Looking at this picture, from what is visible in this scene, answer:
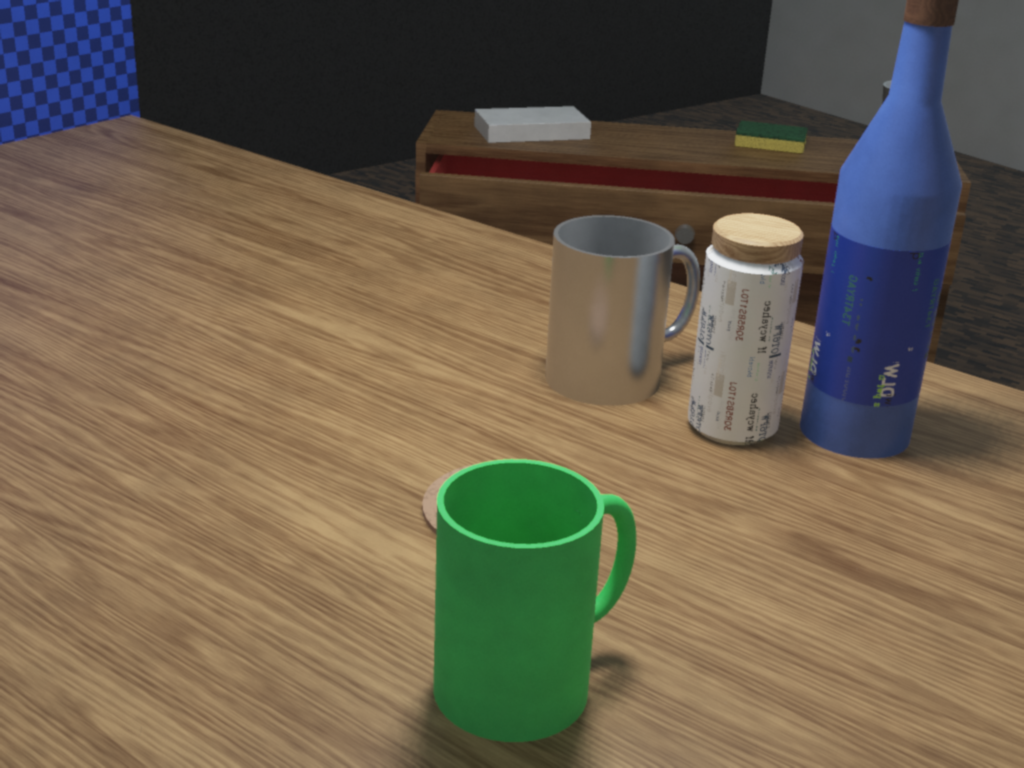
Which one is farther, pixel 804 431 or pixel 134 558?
pixel 804 431

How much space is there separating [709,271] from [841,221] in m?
0.089

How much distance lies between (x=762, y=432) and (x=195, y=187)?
2.297 feet

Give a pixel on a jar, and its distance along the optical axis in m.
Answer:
(745,328), 0.858 m

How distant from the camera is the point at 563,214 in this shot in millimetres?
1871

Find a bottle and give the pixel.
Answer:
(887, 255)

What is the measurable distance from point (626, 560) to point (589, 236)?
359mm

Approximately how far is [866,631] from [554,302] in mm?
336

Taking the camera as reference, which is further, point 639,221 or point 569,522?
point 639,221

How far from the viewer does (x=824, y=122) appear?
177.65 inches

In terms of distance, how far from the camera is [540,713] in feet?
2.057

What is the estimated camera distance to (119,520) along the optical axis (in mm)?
788

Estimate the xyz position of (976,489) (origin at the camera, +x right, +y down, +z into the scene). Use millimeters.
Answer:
(304, 69, 864)

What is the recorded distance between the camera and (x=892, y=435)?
35.04 inches

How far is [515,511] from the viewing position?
0.661m

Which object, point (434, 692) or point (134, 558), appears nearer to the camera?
point (434, 692)

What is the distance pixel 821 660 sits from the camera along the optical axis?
69.7cm

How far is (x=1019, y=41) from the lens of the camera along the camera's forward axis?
3.997m

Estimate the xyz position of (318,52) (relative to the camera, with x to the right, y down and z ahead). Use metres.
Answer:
(-0.529, -0.906, 3.606)
